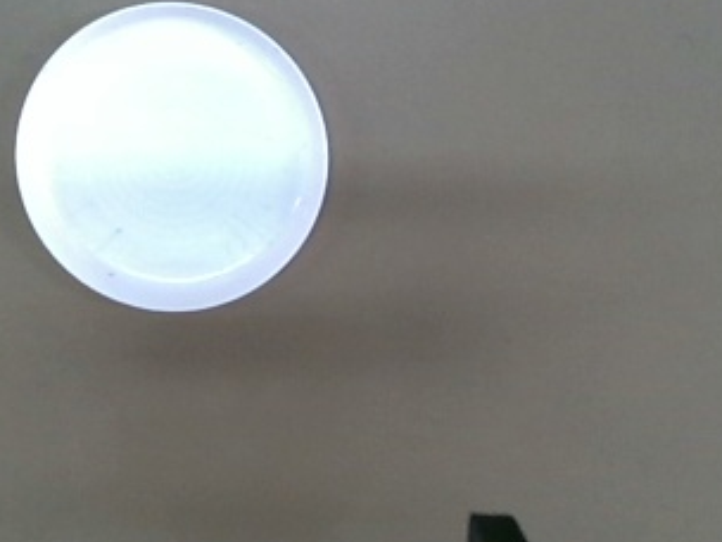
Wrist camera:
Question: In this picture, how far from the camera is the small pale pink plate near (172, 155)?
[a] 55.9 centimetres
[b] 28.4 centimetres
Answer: [a]

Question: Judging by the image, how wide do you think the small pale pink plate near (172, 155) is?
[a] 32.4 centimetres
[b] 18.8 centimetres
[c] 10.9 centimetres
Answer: [b]

